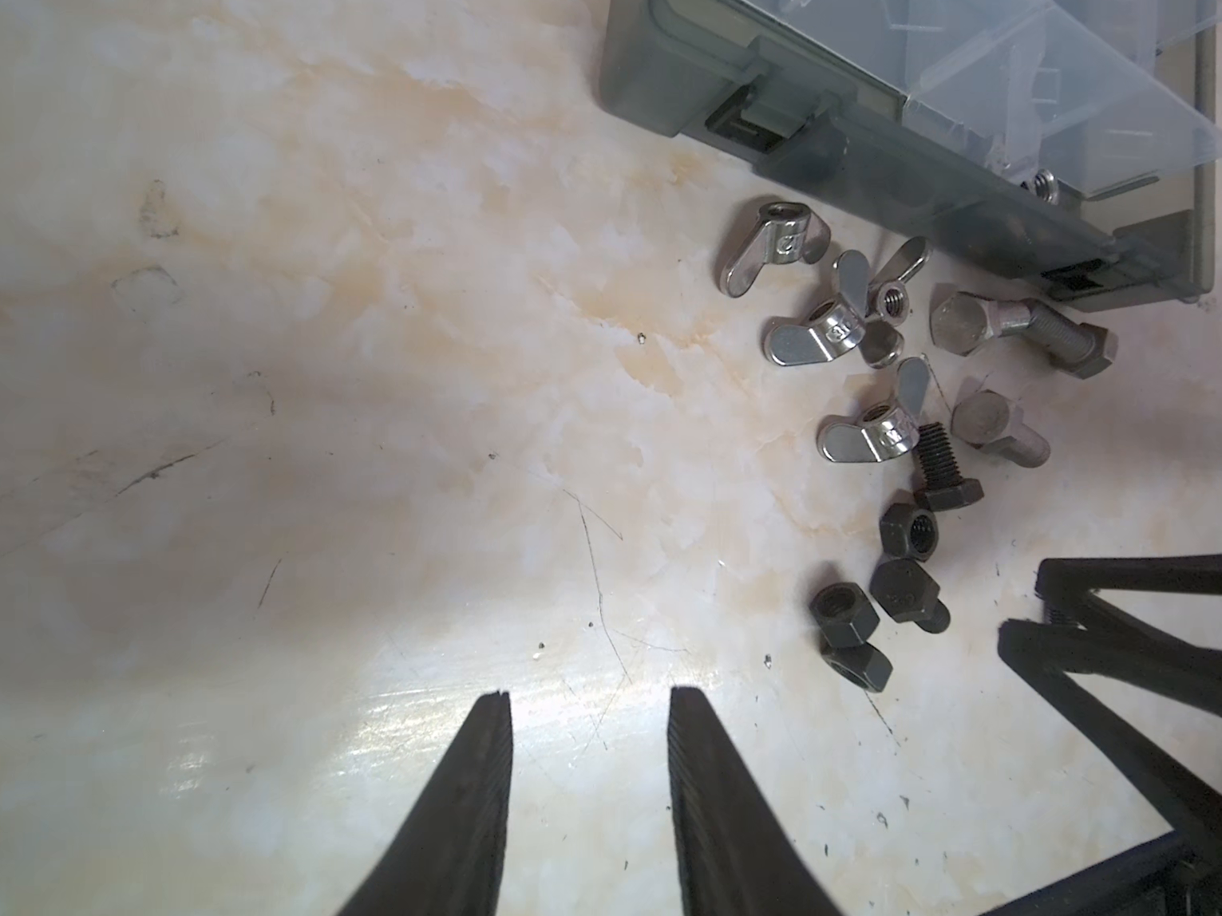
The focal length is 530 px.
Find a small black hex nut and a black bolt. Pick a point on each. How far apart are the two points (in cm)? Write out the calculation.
Small black hex nut: pixel (909, 527), depth ≈ 21.6 cm
Black bolt: pixel (952, 491), depth ≈ 21.7 cm
Gap across the image ≈ 2.3 cm
Depth gap = 21.7 - 21.6 = 0.1 cm
Straight-line distance = √(gap across the image² + depth gap²) = √(2.3² + 0.1²) = 2.3 cm
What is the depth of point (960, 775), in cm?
23.8
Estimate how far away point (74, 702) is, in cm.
12.8
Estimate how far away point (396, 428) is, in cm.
15.7
